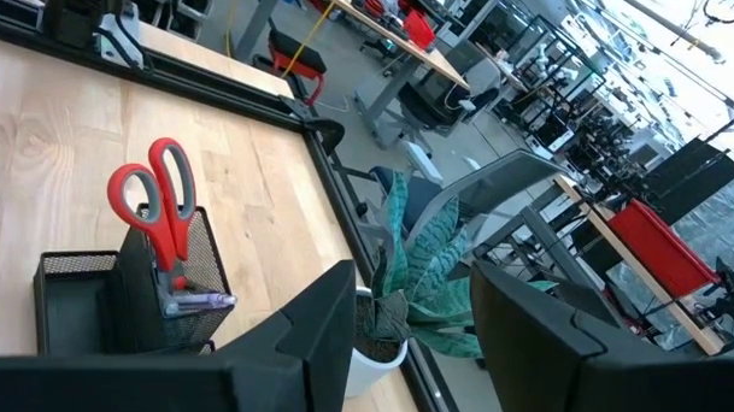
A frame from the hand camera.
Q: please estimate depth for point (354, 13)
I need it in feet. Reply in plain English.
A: The depth is 7.1 ft.
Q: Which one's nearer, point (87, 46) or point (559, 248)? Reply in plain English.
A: Point (87, 46) is closest.
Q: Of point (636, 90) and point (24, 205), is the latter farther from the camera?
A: nope
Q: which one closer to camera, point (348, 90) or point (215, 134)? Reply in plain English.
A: Point (215, 134), by the look of it.
